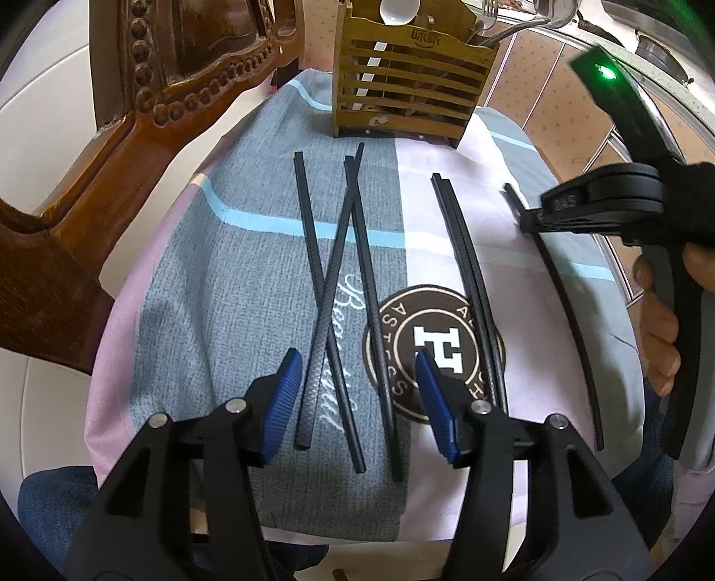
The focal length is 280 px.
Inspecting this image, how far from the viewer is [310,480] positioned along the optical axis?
0.330 ft

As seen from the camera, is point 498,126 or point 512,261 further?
point 498,126

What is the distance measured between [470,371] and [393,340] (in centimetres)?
4.7

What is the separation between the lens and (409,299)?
0.158 meters

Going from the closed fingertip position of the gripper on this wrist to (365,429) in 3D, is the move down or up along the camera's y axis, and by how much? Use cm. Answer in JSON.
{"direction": "down", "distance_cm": 3.4}

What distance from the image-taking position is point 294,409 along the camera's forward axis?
0.385 feet

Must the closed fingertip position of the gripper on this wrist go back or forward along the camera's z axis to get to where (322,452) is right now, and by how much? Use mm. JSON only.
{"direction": "back", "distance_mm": 22}

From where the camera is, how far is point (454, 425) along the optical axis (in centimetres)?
7.2

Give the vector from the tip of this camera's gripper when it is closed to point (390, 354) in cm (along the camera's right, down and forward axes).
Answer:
(1.7, 0.2, 1.0)

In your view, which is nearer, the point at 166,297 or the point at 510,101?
the point at 166,297

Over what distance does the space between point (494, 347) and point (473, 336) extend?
14 mm

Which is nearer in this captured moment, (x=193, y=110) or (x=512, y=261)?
(x=193, y=110)

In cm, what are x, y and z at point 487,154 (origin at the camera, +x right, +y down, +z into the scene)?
(14.8, -14.7, 26.2)

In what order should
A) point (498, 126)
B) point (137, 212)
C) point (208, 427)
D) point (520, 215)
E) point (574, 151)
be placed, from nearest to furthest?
1. point (208, 427)
2. point (137, 212)
3. point (520, 215)
4. point (498, 126)
5. point (574, 151)

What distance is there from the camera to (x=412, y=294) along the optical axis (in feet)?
0.525

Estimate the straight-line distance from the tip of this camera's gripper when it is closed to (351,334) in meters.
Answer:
0.016

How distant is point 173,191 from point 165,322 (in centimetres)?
12.1

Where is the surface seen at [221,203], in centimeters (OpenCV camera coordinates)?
(-9.6, -5.7, 17.1)

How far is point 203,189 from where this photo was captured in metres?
0.149

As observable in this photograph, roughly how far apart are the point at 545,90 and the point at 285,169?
1095 millimetres

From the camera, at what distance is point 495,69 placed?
0.964 m

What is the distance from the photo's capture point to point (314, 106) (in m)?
0.281

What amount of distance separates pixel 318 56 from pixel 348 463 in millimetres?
1890

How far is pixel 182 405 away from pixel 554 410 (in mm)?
202

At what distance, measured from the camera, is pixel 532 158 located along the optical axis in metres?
0.273

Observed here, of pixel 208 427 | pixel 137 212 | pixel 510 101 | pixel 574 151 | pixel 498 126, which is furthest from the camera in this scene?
pixel 510 101

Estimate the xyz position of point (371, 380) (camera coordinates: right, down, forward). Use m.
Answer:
(0.007, 0.048, 0.131)
